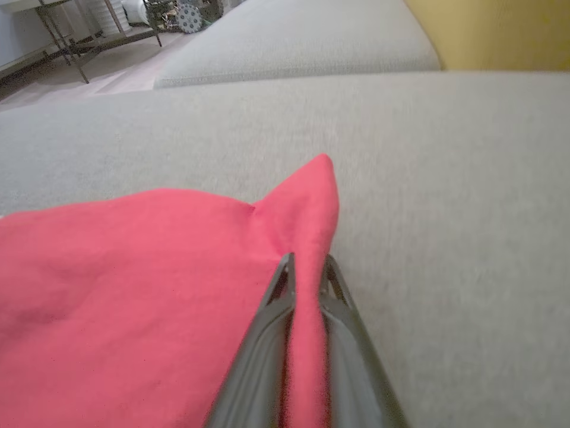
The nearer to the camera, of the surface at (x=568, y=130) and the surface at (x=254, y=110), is the surface at (x=568, y=130).
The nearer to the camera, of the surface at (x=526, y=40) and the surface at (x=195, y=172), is the surface at (x=195, y=172).
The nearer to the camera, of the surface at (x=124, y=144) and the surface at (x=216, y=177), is the surface at (x=216, y=177).
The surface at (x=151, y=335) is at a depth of 10.7cm.
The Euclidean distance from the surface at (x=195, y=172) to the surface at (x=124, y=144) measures 10.3cm.
